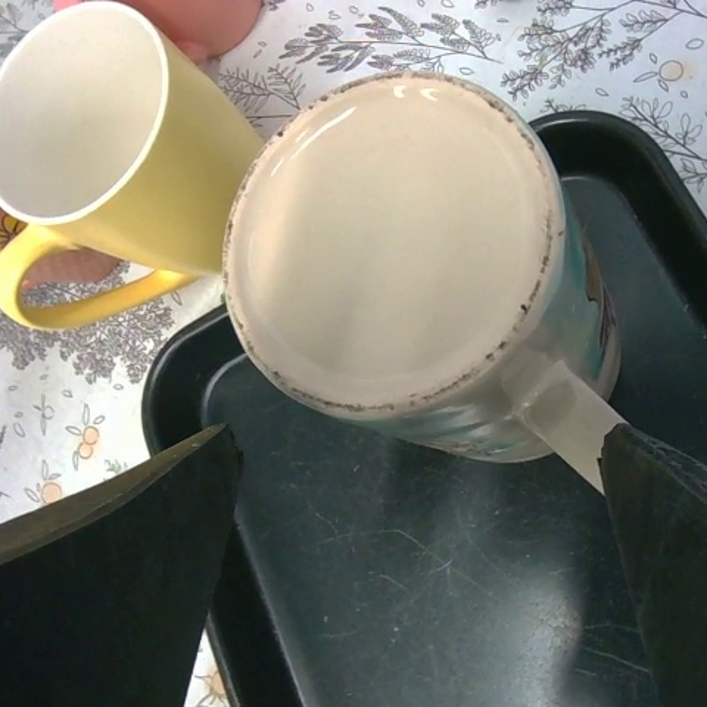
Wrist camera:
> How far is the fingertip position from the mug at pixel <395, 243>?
4.8cm
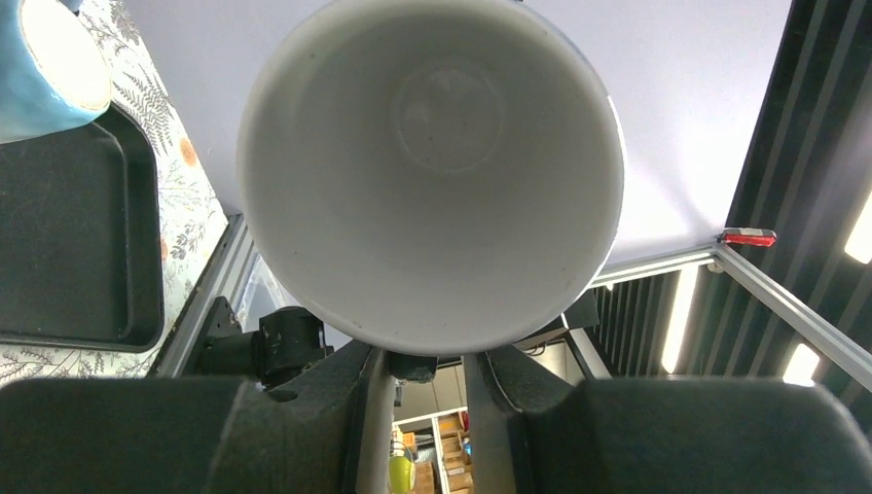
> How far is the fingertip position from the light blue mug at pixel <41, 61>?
28.5cm
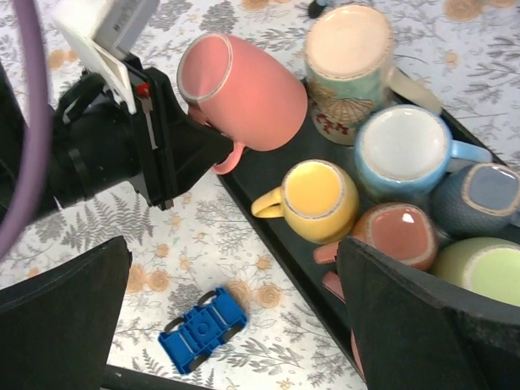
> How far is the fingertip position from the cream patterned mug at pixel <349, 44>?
24.3cm
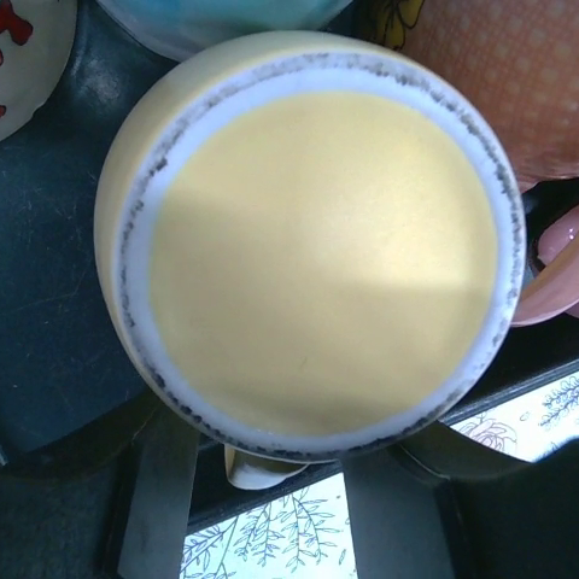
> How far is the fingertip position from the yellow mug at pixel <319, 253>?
8.2cm
